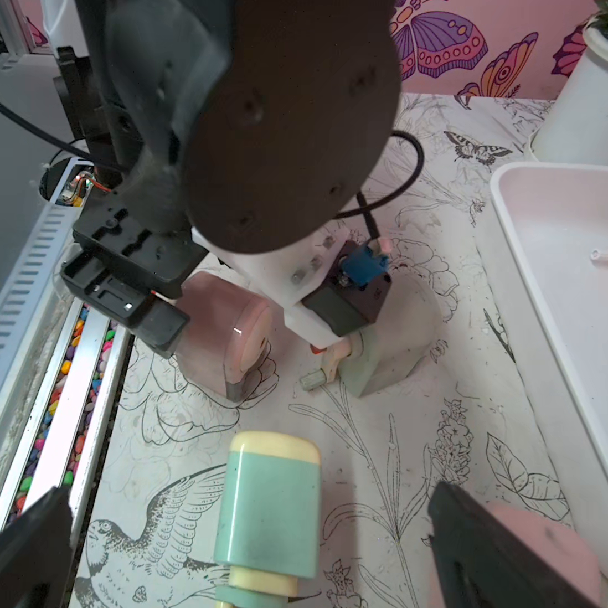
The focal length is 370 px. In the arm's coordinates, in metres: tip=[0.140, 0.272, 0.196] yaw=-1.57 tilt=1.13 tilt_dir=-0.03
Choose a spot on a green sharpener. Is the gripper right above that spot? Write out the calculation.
Green sharpener: at (271, 511)
Where the gripper would land: (241, 558)
Offset right in the picture: about 0.015 m
Offset up in the picture: about 0.019 m
Picture right, in the arm's axes = (cos(yaw), sin(yaw)) = (cos(-1.57), sin(-1.57)) = (0.001, -1.000)
Picture up, in the arm's axes = (-sin(yaw), cos(yaw)) = (1.000, 0.001)
Move = offset right * picture right + offset up * picture up = 0.015 * (0.001, -1.000) + 0.019 * (1.000, 0.001) = (0.019, -0.015) m
New position = tip + move = (0.140, 0.272) + (0.019, -0.015) = (0.159, 0.257) m
Length of the move = sqrt(0.019^2 + (-0.015)^2) = 0.024 m
Lined up (within 0.02 m)? 0.024 >= 0.02, so no
